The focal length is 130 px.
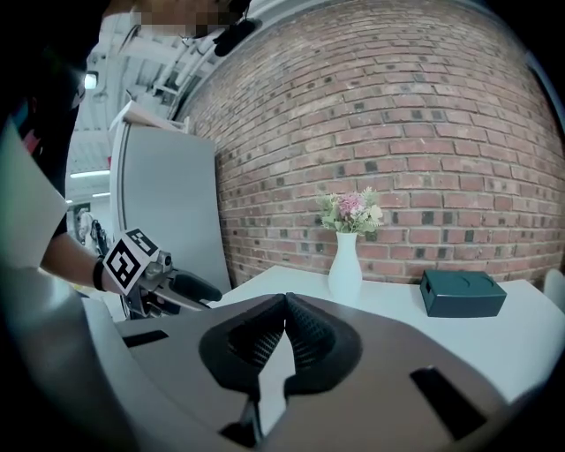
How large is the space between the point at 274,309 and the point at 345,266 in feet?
1.075

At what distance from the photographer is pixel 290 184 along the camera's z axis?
570 millimetres

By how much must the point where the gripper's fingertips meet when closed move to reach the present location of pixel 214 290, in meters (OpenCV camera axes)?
(-0.137, 0.076, 0.128)

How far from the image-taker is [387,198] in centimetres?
38.0

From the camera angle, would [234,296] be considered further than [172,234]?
No

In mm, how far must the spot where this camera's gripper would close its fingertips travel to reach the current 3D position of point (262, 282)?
467

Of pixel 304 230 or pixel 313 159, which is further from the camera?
pixel 304 230

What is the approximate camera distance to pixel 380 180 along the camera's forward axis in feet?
1.260

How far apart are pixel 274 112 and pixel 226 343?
79.8 cm

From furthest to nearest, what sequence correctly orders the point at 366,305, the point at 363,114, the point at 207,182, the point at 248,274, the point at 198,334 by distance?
the point at 248,274 > the point at 207,182 > the point at 363,114 > the point at 366,305 > the point at 198,334

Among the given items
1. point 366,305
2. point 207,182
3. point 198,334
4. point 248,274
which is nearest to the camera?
point 198,334

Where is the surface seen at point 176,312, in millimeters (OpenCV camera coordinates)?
(-159, 127, 140)

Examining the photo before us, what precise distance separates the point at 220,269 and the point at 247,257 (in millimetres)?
214

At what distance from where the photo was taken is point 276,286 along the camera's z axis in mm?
489

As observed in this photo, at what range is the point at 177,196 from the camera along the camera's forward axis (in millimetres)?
582

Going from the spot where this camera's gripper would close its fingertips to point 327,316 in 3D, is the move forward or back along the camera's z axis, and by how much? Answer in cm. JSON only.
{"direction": "back", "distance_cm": 3.7}

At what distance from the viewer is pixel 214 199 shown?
767mm

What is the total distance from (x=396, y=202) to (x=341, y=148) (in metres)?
0.275

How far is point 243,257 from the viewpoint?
2.745 ft

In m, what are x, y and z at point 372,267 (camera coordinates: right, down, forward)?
(0.325, 0.157, 0.438)

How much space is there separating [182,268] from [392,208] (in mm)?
1001

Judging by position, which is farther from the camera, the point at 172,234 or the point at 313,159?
the point at 172,234

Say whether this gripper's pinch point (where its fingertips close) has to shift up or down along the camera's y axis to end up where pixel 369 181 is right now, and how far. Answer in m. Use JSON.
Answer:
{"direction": "up", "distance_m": 0.208}

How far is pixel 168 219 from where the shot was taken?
1.807 ft

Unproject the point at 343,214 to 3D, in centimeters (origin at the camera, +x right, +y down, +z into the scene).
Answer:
(15.3, -3.0, 33.3)

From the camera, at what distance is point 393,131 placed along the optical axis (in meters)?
0.322

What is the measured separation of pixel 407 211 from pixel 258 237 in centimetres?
68.5
